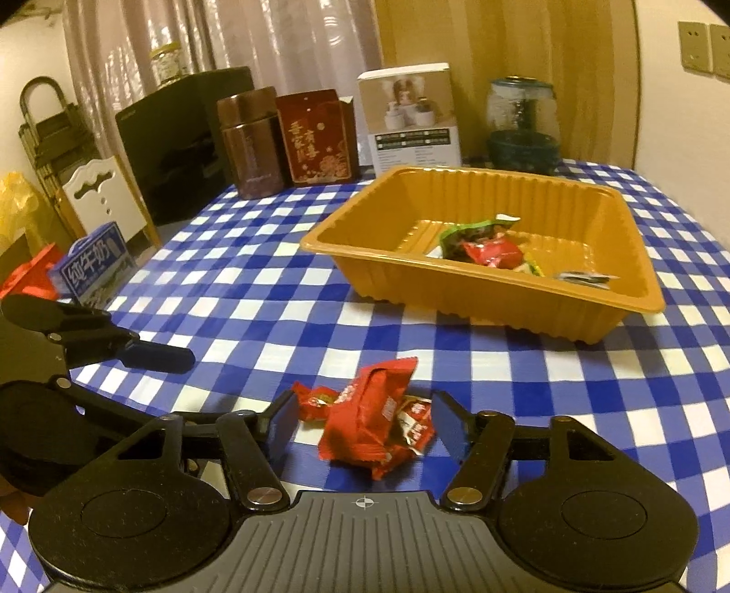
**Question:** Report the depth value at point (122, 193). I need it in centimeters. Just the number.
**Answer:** 112.4

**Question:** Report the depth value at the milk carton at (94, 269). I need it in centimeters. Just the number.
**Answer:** 66.1

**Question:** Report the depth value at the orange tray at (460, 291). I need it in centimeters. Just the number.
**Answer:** 24.1

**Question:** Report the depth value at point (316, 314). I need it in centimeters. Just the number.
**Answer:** 30.1

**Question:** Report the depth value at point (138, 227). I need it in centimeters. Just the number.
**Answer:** 123.3

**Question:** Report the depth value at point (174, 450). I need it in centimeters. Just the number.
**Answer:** 6.4

